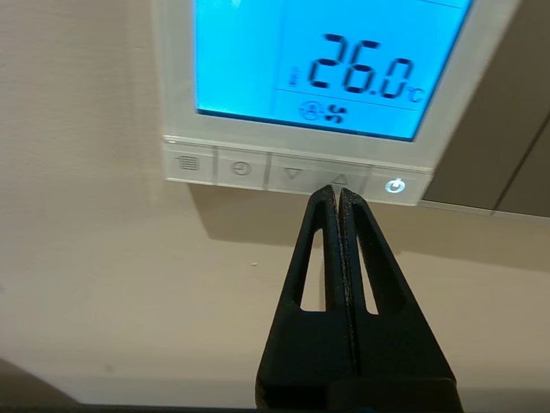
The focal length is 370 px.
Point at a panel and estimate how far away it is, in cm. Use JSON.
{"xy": [175, 86], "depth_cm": 9.7}
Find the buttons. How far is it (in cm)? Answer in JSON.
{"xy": [241, 169], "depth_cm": 11.6}
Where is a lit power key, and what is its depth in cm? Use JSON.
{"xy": [395, 186], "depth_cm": 12.3}
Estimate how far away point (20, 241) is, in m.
0.158
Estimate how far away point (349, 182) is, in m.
0.121
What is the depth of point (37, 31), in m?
0.102
